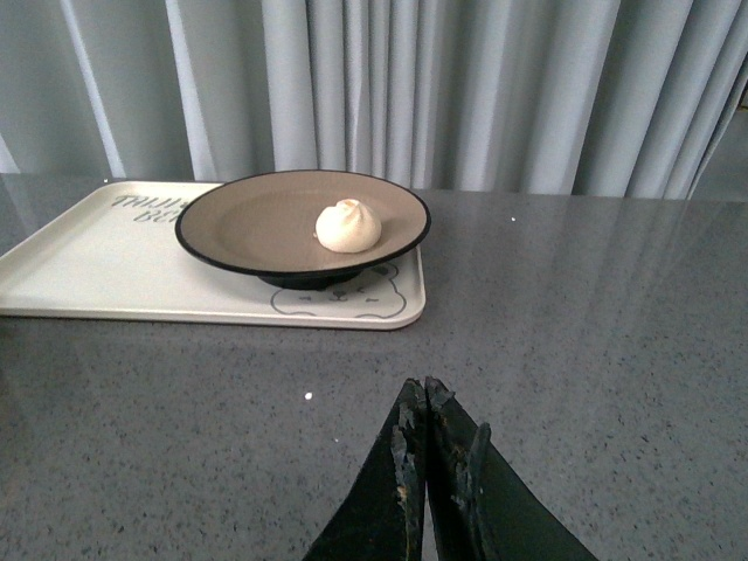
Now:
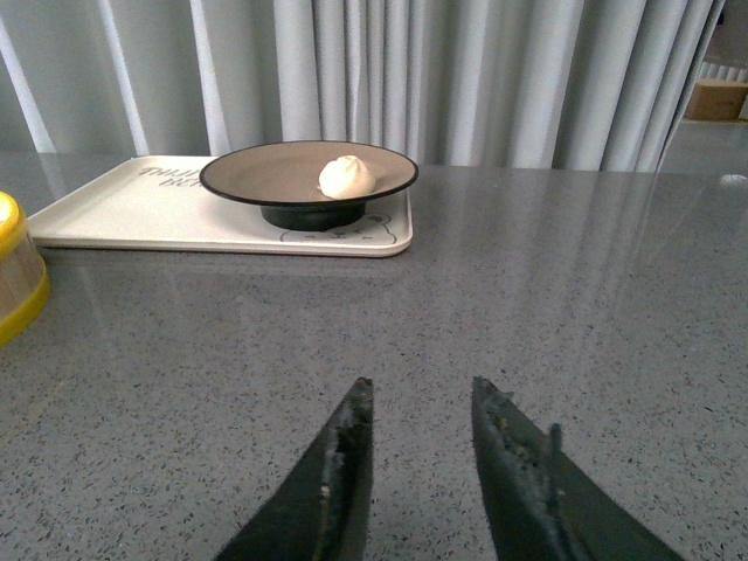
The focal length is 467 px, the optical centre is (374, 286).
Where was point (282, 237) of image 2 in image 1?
[272, 300]
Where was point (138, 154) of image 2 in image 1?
[113, 176]
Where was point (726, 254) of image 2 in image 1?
out of view
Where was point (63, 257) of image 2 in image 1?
[12, 331]
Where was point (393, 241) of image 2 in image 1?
[402, 305]
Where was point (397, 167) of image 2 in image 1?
[406, 208]
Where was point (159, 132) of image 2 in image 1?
[136, 152]
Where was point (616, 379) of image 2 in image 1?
[690, 532]
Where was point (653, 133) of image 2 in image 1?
[688, 156]
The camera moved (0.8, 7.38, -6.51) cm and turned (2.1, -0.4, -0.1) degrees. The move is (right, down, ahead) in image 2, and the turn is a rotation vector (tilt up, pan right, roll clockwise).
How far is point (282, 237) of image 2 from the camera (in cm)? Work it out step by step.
Same point in image 1: (272, 300)
Lens distortion: small
Corrected for the turn = (272, 300) rotated by (-2.1, 0.4, 0.1) degrees = (275, 317)
Shift in y = 317 - 237 = 80 px
Pixels from centre = 317 - 286 = 31 px
Depth = (focal length × move down - pixels from centre × move ahead) / shift = (467 × 7.38 - 31 × (-6.51)) / 80 = (3446.46 - (-201.81)) / 80 = 3648.27 / 80 = 45.6 cm
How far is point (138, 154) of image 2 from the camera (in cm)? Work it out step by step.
Same point in image 1: (113, 176)
Lens distortion: small
Corrected for the turn = (113, 176) rotated by (-2.1, 0.4, 0.1) degrees = (119, 194)
Shift in y = 194 - 154 = 40 px
Pixels from centre = 194 - 286 = -92 px
Depth = (focal length × move down - pixels from centre × move ahead) / shift = (467 × 7.38 - (-92) × (-6.51)) / 40 = (3446.46 - 598.92) / 40 = 2847.54 / 40 = 71.2 cm
